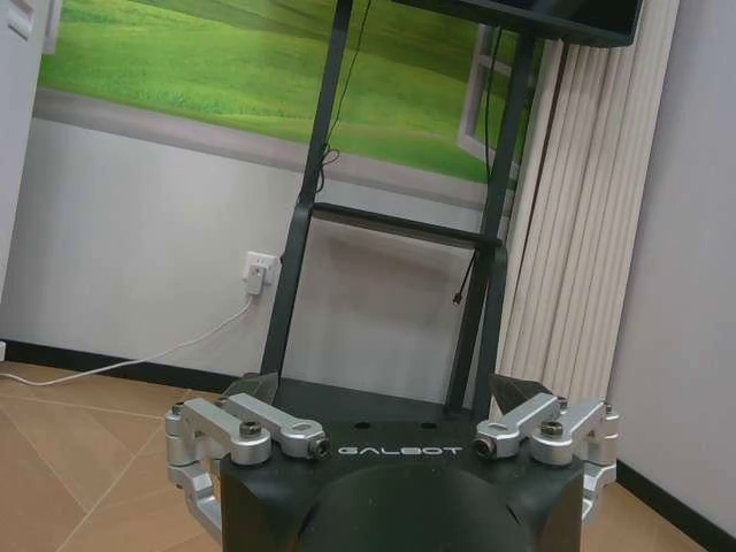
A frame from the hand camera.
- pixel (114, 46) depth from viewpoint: 1.24 meters
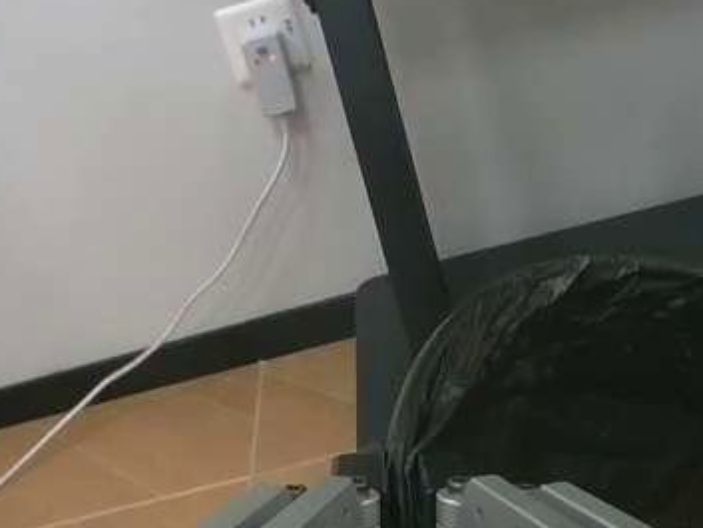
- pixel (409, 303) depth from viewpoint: 0.67 meters
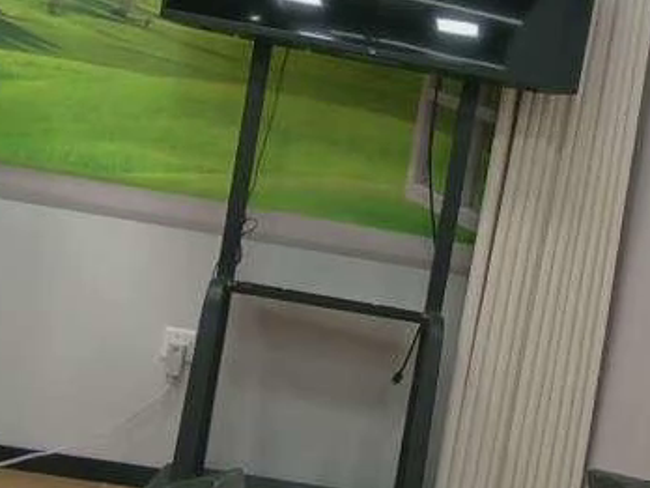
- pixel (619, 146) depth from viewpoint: 1.79 meters
